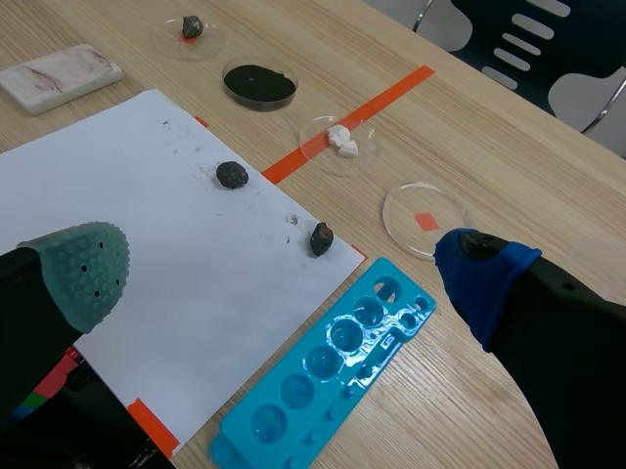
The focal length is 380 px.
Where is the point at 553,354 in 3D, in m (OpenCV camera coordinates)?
(0.047, 0.025, 0.077)

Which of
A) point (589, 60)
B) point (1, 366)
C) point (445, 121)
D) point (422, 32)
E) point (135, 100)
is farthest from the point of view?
point (422, 32)

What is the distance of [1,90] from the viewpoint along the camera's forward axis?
37.9cm

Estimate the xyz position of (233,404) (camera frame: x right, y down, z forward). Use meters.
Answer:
(-0.060, 0.121, 0.267)

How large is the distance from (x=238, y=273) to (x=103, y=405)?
132mm

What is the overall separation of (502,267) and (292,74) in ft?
1.464

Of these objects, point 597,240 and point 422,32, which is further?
point 422,32

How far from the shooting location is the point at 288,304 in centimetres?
31.4

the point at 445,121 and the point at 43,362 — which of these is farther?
the point at 445,121

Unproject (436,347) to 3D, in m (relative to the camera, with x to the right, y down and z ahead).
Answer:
(0.098, 0.096, 0.317)

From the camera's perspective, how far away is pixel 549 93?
3.531ft

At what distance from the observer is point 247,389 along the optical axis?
274mm

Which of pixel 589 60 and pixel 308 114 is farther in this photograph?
pixel 589 60

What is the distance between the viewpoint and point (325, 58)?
512mm

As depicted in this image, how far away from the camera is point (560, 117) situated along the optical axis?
108.9 centimetres

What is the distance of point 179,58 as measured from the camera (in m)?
0.457

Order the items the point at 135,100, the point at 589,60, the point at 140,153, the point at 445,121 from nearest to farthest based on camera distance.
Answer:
the point at 140,153 → the point at 135,100 → the point at 445,121 → the point at 589,60

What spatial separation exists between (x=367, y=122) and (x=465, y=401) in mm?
312

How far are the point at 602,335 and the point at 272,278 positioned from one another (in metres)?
0.274

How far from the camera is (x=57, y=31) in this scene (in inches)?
17.43

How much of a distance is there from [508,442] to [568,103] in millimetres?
1075

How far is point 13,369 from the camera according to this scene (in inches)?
3.06

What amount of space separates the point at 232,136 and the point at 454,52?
3.325ft
